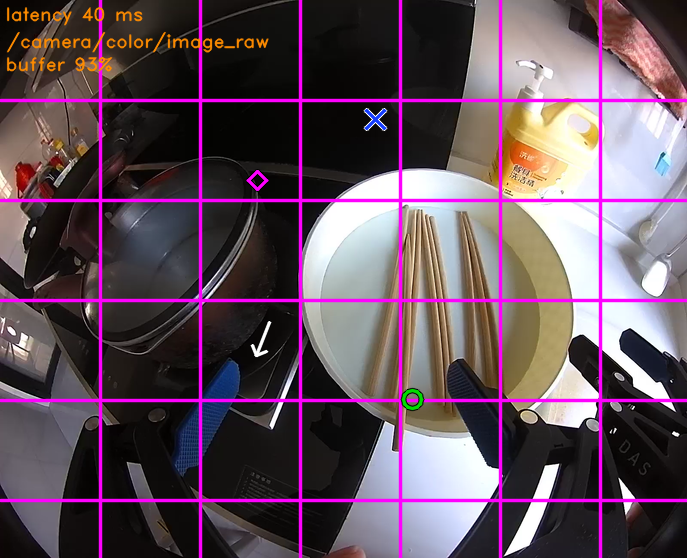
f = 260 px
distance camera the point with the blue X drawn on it In camera coordinates, the point with the blue X drawn on it has a depth of 29.5 cm.
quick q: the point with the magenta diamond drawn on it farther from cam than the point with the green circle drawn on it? Yep
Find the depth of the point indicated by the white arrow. The z-distance from the camera to the point indicated by the white arrow is 23.6 cm.
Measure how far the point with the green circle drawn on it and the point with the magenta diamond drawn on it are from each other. distance from the point with the green circle drawn on it to the point with the magenta diamond drawn on it is roughly 41.2 cm
